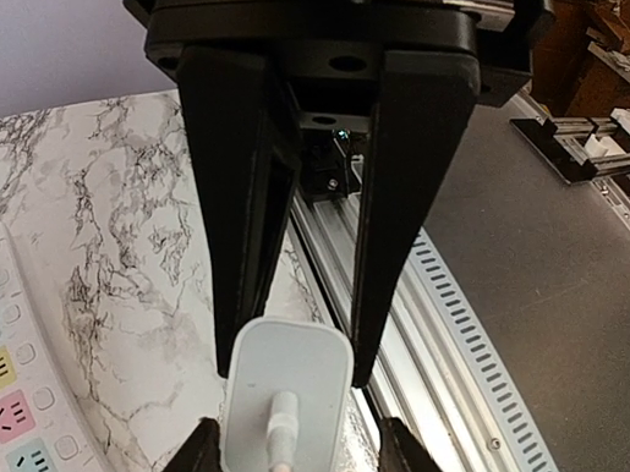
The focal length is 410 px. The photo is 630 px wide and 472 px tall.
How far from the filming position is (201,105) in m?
0.08

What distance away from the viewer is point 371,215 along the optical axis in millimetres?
85

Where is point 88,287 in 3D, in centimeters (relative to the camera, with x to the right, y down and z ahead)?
(-20.6, 4.9, 33.7)

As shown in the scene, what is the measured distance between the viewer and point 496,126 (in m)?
0.63

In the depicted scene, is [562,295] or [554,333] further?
[562,295]

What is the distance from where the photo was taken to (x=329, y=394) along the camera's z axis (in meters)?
0.09

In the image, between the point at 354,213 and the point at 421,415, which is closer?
the point at 421,415

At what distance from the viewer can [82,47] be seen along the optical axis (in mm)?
484

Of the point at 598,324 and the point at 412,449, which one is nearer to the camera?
the point at 412,449

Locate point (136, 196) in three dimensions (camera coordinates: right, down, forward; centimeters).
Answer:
(-19.2, -4.2, 41.6)

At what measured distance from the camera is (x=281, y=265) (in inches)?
15.37

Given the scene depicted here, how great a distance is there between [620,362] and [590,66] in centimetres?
284.7

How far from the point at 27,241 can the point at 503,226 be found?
0.54m

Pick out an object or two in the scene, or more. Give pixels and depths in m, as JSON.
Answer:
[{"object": "white plug", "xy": [313, 367], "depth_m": 0.087}, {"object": "white power strip", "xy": [6, 410], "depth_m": 0.226}]

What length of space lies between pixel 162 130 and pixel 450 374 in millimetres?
436

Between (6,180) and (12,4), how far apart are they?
0.25 m

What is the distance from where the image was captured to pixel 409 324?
36.9 cm

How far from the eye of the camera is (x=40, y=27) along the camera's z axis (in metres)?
0.44
